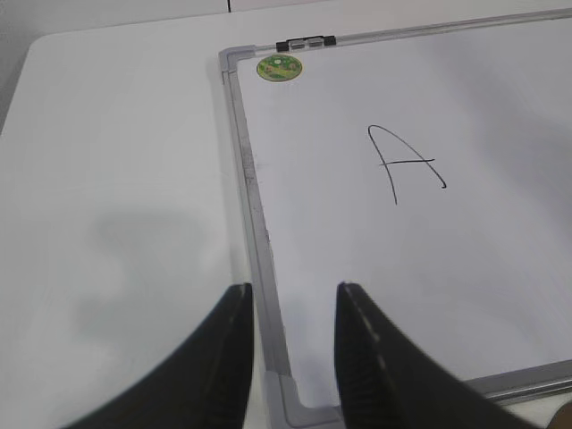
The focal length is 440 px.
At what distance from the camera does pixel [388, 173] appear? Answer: Roughly 42.7 cm from the viewpoint.
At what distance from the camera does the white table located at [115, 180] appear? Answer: Roughly 42.9 cm from the viewpoint.
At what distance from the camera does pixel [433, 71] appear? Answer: Roughly 53.2 cm from the viewpoint.
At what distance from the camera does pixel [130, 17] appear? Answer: Roughly 61.4 cm from the viewpoint.
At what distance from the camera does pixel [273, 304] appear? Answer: Roughly 34.1 cm from the viewpoint.
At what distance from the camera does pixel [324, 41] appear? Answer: Roughly 56.5 cm from the viewpoint.
